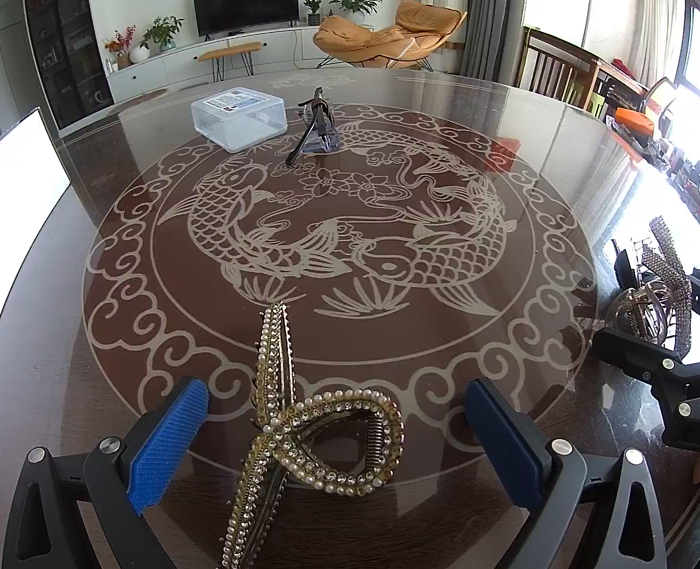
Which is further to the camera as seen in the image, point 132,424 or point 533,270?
point 533,270

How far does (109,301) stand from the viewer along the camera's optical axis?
13.5 centimetres

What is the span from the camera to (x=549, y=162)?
0.831ft

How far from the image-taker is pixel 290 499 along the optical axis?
8.9cm

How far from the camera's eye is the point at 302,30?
6.180 ft

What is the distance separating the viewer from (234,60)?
1.944m

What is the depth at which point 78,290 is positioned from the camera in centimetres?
13.7

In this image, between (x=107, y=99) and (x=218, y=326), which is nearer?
(x=218, y=326)

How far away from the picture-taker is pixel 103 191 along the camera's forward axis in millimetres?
203

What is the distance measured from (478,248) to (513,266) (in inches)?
0.92

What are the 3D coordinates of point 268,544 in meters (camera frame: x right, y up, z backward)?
(-0.027, -0.092, -0.077)

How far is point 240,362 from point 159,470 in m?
0.061

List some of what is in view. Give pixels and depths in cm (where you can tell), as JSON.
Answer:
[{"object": "glasses", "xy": [314, 130]}, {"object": "pearl hair clip", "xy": [301, 441]}, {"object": "table", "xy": [516, 155], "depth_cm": 25.0}]

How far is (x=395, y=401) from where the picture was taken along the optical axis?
0.373 ft

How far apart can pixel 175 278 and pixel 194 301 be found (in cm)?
2.2

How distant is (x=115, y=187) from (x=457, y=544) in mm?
334

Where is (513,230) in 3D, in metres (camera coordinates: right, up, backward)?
(0.108, 0.035, -0.179)

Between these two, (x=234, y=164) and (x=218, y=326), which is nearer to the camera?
(x=218, y=326)
